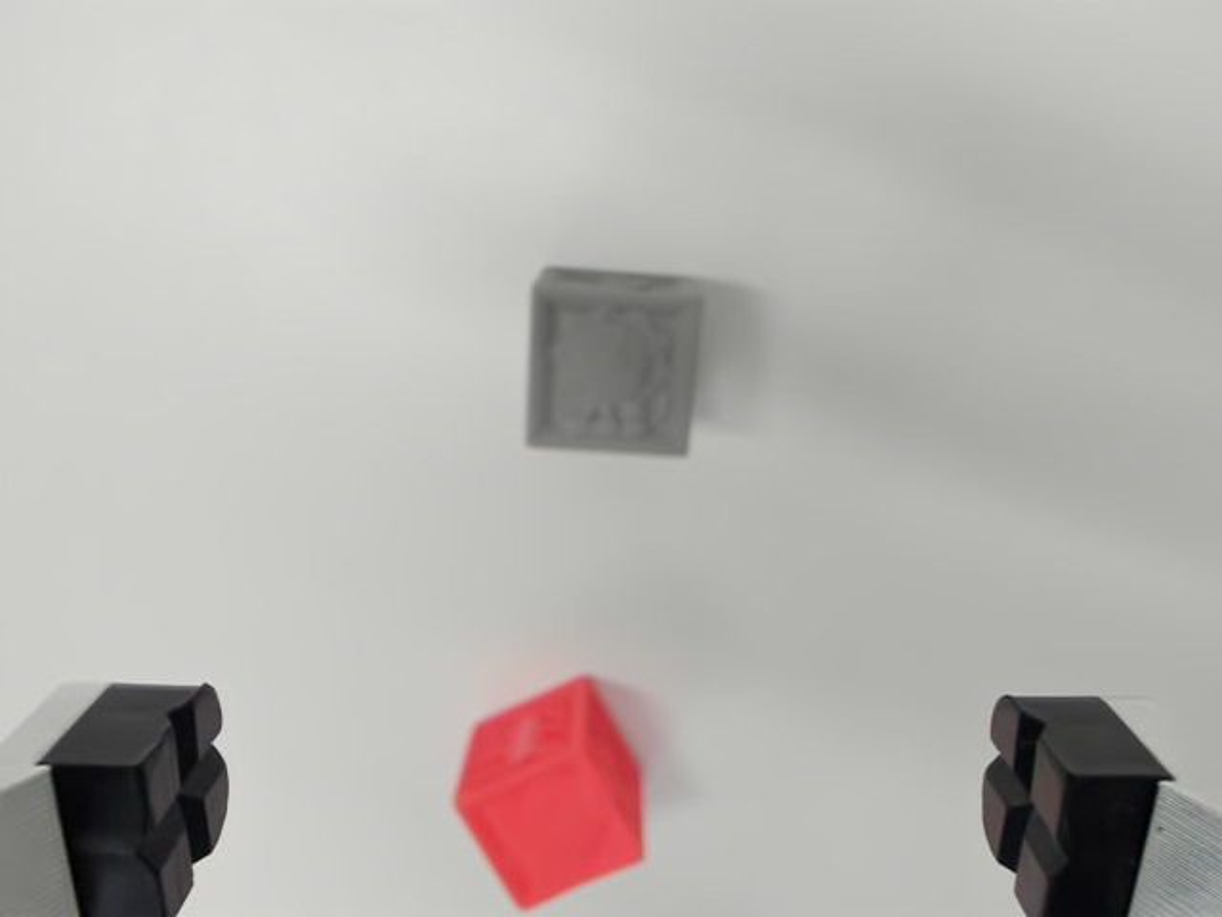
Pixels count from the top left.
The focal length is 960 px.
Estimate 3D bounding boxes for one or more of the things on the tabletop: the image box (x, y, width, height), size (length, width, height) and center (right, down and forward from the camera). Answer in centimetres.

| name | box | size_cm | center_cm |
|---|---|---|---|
| gray cube | [527, 267, 174, 188] | [5.5, 5.3, 5.4] | [0.1, -3.6, 33.6] |
| red cube | [456, 676, 187, 231] | [5.8, 5.6, 5.2] | [-2.1, 12.7, 38.4] |

